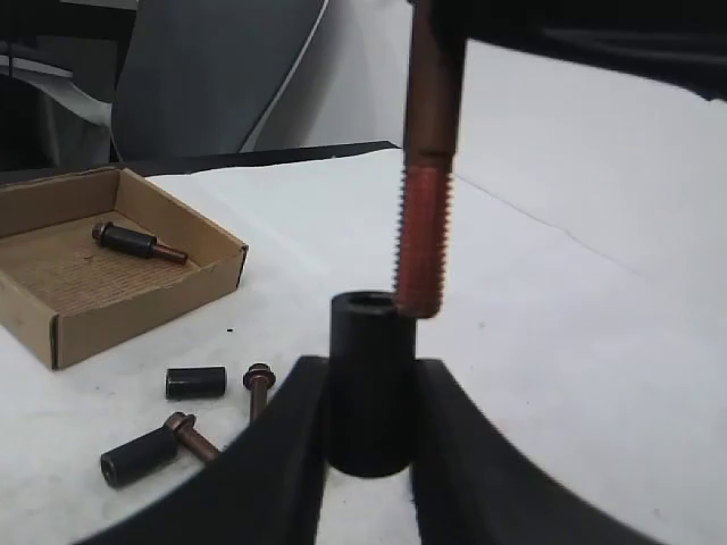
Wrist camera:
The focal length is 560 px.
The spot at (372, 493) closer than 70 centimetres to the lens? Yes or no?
yes
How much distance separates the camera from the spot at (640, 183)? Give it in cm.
Roughly 64.4 centimetres from the viewpoint.
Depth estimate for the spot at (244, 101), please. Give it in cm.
Around 88.4 centimetres.
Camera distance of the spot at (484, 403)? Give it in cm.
I'd say 39.3 centimetres.
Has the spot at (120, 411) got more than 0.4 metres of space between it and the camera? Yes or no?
no
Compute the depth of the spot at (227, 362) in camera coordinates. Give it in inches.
It's about 14.5 inches away.
